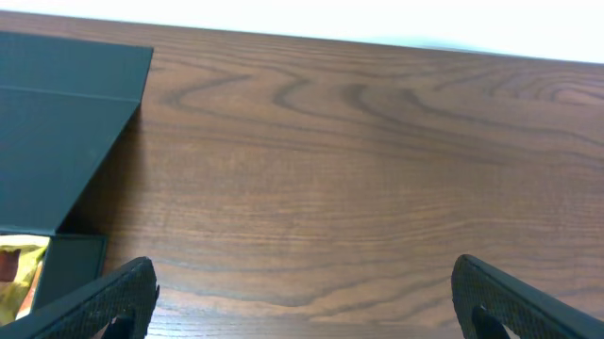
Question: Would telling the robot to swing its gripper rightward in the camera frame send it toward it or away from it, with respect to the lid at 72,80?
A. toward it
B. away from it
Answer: B

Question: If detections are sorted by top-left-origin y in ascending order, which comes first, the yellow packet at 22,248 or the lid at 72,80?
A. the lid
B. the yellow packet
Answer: A

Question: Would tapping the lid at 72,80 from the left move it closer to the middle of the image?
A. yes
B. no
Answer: A

